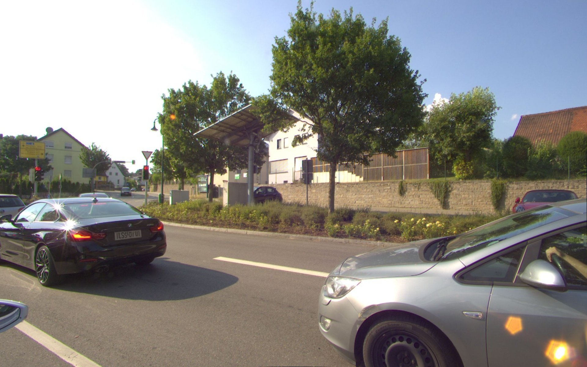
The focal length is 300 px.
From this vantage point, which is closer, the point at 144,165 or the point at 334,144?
the point at 334,144

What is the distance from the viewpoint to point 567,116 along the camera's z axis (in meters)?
33.3

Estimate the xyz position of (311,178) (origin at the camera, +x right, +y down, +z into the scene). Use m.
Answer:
(0.83, -0.51, 14.28)

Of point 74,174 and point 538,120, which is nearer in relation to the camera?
point 538,120

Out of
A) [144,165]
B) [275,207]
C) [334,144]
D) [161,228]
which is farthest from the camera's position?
[144,165]

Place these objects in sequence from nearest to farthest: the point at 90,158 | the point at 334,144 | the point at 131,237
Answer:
the point at 131,237, the point at 334,144, the point at 90,158

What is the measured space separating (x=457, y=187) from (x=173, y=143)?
60.7 ft

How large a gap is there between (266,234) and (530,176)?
17.7 m

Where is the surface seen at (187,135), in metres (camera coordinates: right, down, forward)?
(-5.78, -2.81, 16.27)

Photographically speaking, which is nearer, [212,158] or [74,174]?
[212,158]

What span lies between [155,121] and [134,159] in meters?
34.7

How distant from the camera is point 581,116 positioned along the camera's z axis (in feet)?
106

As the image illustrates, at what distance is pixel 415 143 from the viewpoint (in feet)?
85.0

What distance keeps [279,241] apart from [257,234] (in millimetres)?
1576

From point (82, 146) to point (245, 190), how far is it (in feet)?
202

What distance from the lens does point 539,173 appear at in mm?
18099

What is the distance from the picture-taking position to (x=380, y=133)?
11531 mm

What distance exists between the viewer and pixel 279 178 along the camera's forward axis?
4262cm

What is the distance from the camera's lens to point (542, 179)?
18114 millimetres

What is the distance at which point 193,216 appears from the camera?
14752 millimetres

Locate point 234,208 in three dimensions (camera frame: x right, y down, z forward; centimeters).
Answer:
(-262, 82, 1336)

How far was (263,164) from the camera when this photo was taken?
19.5 metres

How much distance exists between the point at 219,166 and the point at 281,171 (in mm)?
24315
